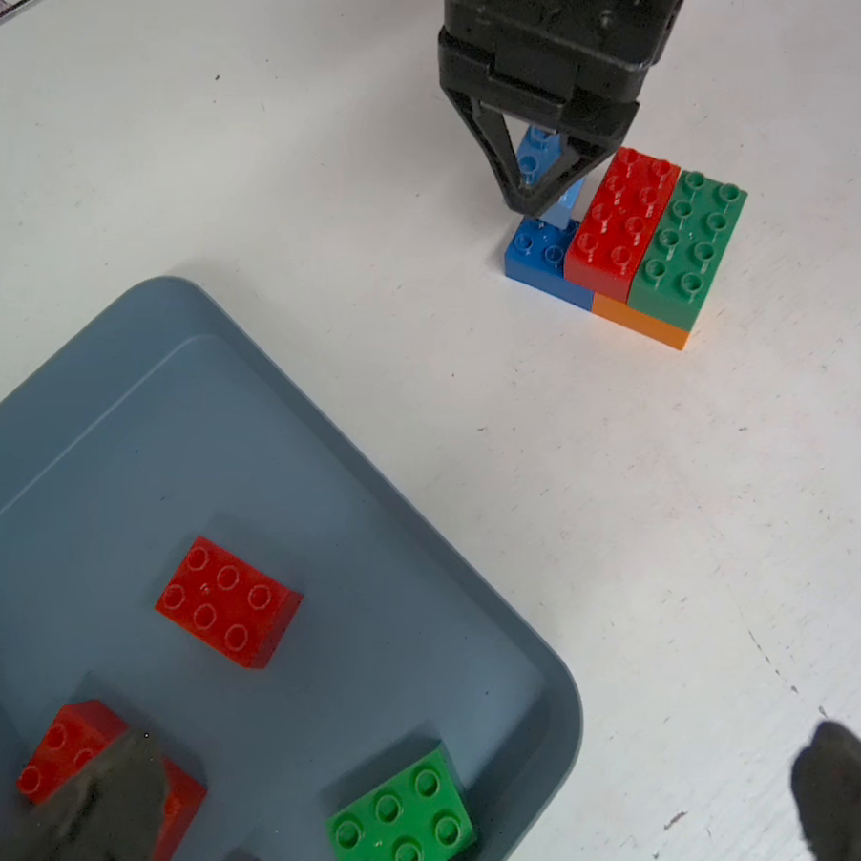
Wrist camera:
[request] A card covers exactly one half of the image, right or left. Which half must it be if the green oblong brick at [683, 243] is showing?
[reply] Left.
[request] Which way should the green oblong brick at [683, 243] be pushed to move it toward the middle of the photo, right or left?
[reply] Left.
[request] If you push the orange base brick at [642, 320] toward the centre of the photo, on which side of it are you, right or left?
[reply] Right.
